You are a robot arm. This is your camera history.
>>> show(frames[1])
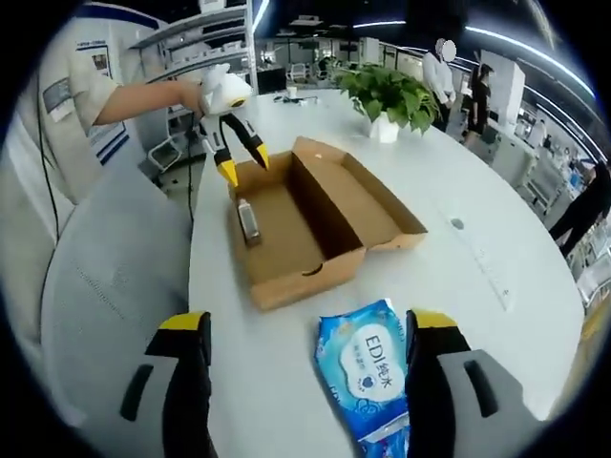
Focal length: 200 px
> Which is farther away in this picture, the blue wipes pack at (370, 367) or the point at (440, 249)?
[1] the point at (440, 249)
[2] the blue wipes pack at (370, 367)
1
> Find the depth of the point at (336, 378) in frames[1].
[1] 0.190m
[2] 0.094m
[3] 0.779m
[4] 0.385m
1
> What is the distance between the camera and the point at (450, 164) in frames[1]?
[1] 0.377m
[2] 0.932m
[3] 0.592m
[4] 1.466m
3
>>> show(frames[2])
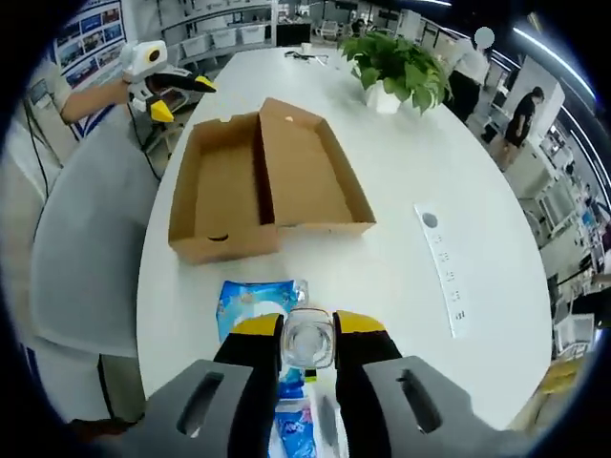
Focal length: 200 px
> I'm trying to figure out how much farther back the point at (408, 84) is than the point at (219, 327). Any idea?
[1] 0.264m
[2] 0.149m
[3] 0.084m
2
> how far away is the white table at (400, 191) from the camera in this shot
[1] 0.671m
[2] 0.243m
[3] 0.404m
3
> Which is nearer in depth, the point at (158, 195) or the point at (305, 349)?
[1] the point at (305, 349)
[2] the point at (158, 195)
1
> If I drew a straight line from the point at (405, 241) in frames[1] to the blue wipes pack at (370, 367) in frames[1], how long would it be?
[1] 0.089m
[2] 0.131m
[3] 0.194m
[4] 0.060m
3
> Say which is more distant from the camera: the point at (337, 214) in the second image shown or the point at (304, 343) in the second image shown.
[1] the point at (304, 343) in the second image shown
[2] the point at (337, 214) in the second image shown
2
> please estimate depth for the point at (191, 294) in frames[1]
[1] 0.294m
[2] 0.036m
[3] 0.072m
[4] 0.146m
1
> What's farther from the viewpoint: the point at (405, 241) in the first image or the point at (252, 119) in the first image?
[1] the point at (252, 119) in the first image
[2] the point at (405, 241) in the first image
1
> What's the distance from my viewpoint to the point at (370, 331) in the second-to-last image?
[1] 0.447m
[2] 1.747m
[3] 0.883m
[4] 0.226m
4
